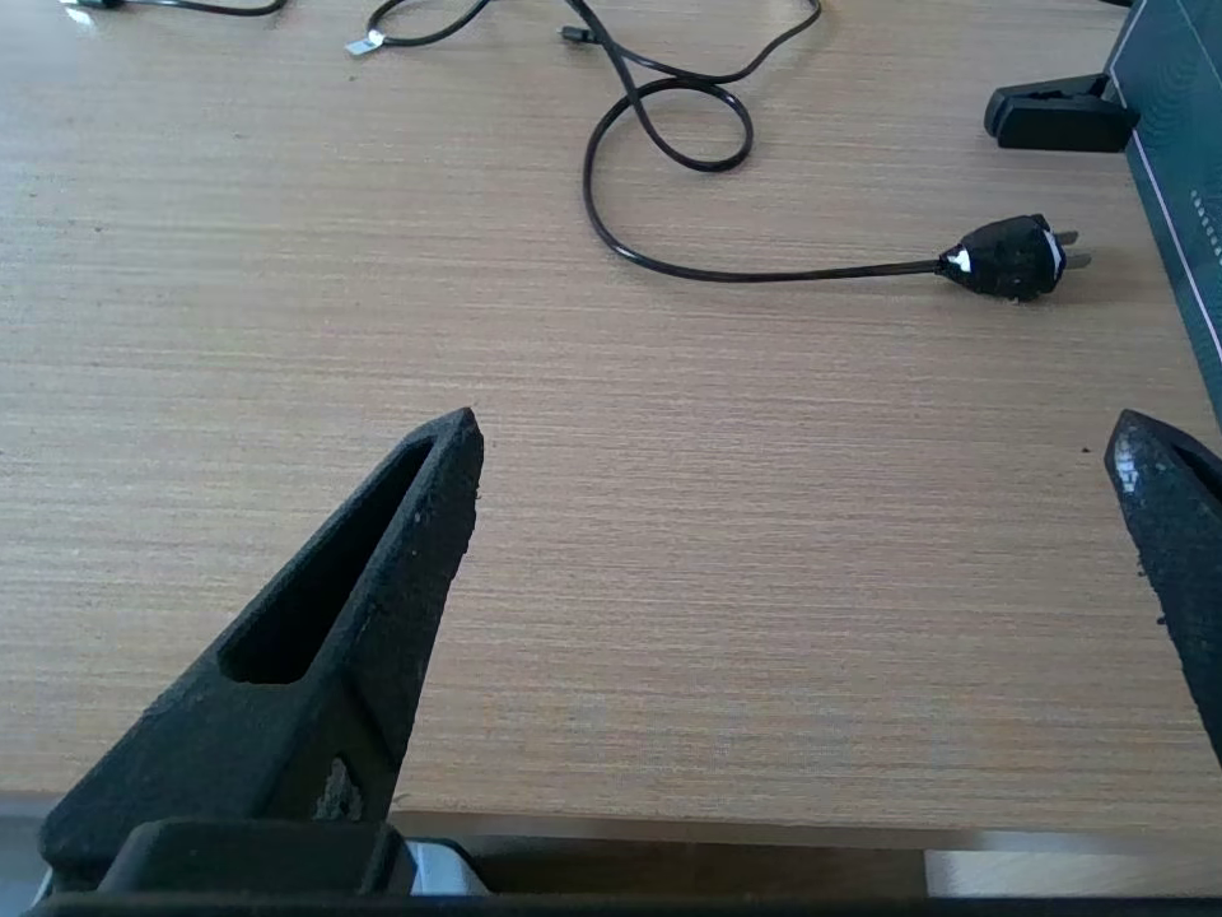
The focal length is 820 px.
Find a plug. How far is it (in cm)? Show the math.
Location: (1008, 263)
Edge pixels: (992, 223), (1030, 300)
Apparent span = sqrt((1030 - 992)^2 + (300 - 223)^2) = 86 px
True span ≈ 3.6 cm
Depth = focal length * true span / apparent span = 820 * 3.6 / 86 = 34.3 cm
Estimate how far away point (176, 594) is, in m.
0.268
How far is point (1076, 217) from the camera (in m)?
0.386
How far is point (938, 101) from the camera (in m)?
0.420
